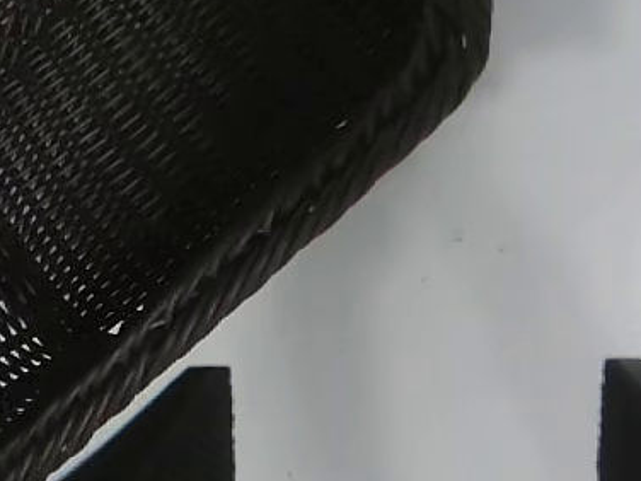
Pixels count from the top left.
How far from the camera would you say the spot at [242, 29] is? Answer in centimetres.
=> 33.4 centimetres.
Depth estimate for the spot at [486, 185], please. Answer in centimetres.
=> 31.5 centimetres.
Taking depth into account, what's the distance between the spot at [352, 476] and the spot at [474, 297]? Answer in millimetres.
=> 94 millimetres.
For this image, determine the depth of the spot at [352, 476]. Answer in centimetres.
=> 36.1 centimetres.
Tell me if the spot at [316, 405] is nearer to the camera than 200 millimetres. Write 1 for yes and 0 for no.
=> 0
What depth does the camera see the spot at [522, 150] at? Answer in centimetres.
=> 30.7 centimetres.
